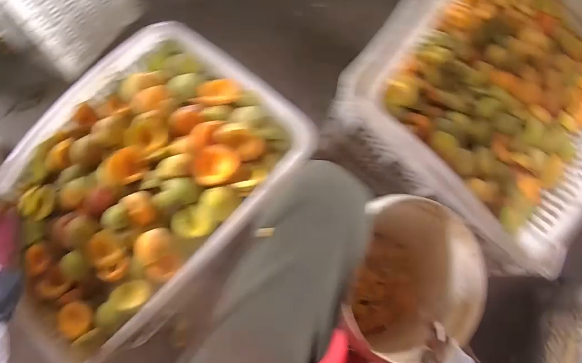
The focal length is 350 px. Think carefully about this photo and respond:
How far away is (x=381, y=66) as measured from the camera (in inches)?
20.45

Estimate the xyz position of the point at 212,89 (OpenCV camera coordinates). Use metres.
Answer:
(-0.115, -0.145, 0.512)

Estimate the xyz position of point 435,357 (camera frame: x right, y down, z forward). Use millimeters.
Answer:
(209, 225, 398)

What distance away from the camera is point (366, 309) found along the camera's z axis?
0.689 metres

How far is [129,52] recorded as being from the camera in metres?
0.524

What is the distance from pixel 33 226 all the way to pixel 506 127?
0.747 m

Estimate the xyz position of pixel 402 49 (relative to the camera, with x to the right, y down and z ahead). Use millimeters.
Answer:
(180, -215, 501)

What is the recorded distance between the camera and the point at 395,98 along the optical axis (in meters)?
0.503

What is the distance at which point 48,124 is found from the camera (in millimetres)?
472

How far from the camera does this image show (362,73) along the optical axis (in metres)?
0.540

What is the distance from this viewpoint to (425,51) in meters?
0.489

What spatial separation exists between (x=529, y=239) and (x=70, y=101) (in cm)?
77.2

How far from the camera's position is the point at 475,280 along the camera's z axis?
0.488 metres

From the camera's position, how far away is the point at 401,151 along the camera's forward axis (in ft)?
1.722
